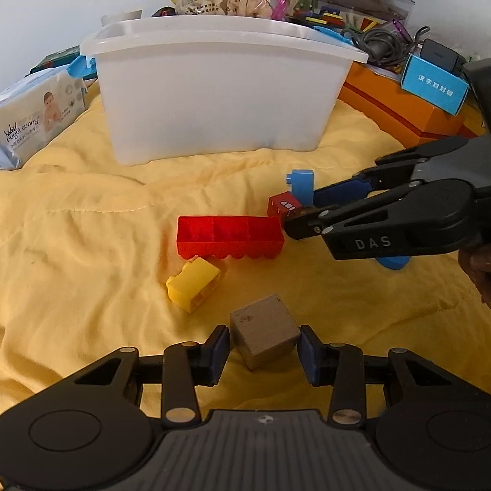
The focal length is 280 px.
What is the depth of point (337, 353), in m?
0.104
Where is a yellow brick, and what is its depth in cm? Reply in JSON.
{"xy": [193, 283], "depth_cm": 17.1}
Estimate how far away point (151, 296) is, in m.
0.173
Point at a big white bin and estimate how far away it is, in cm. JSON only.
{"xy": [218, 94], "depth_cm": 22.2}
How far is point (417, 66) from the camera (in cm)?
28.6
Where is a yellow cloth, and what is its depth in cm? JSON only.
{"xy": [74, 234], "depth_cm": 18.5}
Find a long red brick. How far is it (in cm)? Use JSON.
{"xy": [229, 235], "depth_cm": 18.7}
